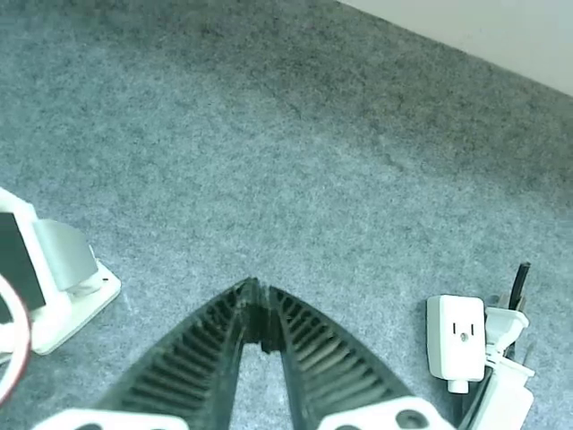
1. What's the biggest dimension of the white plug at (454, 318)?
Around 5.6 centimetres long.
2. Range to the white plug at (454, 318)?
24.2 centimetres from the camera.
